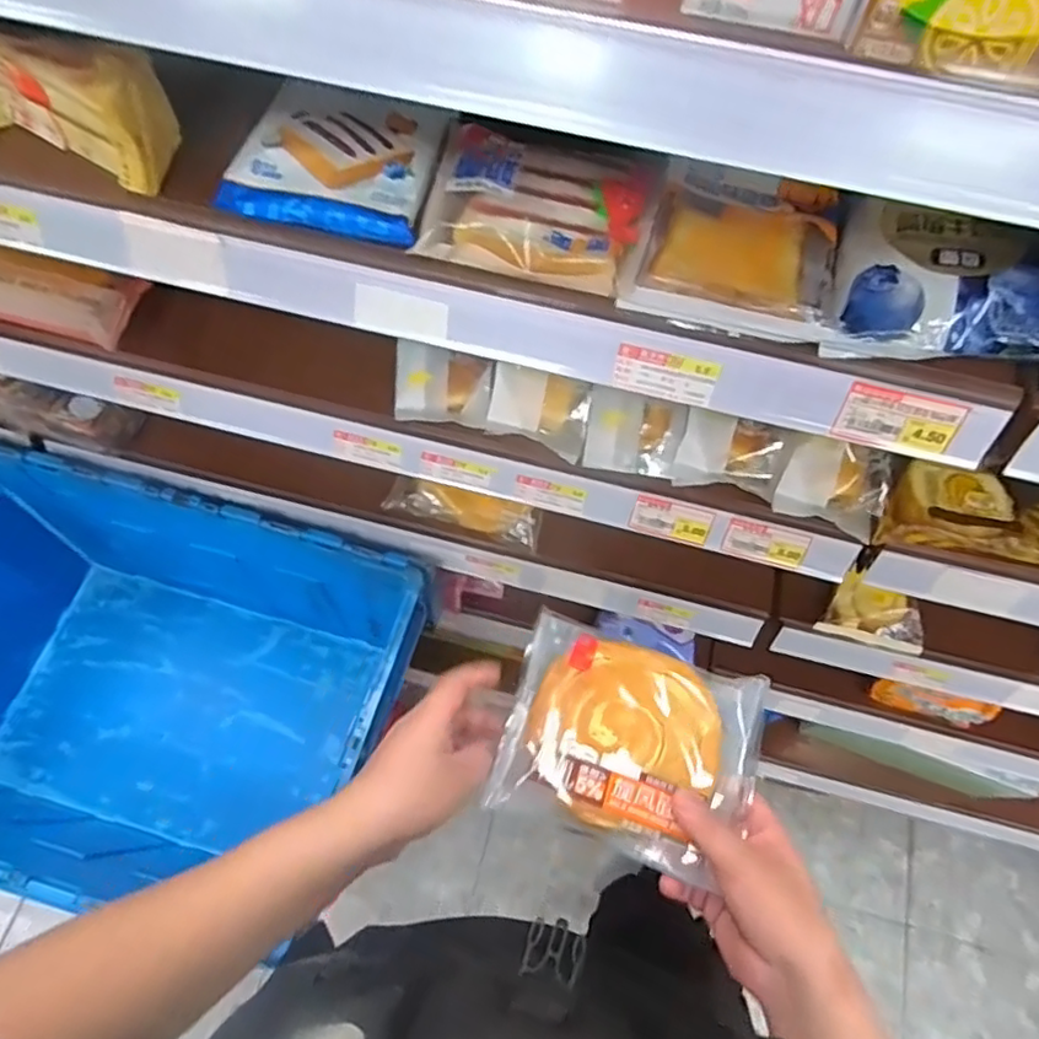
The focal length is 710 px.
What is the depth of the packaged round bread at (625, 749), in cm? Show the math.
Edge pixels: (508, 714), (753, 791)
Physical span ≈ 18.9 cm
Span in pixels = sqrt((753 - 508)^2 + (791 - 714)^2) = 257 px
Depth = focal length * physical span / span in pixels = 710 * 18.9 / 257 = 52.2 cm
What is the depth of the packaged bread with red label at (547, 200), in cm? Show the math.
Edge pixels: (431, 187), (639, 233)
Physical span ≈ 13.5 cm
Span in pixels = sqrt((639 - 431)^2 + (233 - 187)^2) = 213 px
Depth = focal length * physical span / span in pixels = 710 * 13.5 / 213 = 45.0 cm
